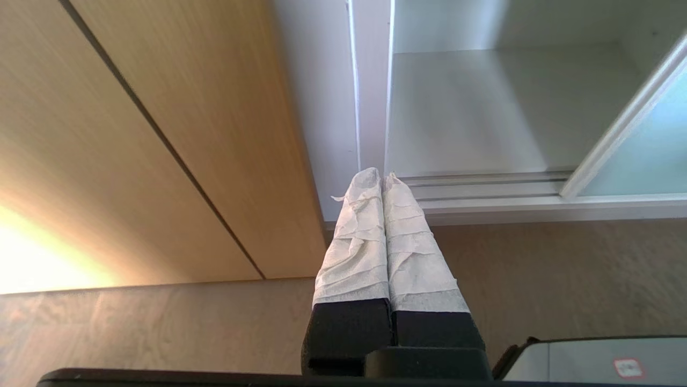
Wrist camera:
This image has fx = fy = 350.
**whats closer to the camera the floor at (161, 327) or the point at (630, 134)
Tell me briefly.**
The point at (630, 134), I think.

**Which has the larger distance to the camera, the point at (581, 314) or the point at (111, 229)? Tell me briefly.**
The point at (581, 314) is the farther one.

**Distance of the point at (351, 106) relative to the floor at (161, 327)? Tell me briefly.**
Roughly 66.7cm.

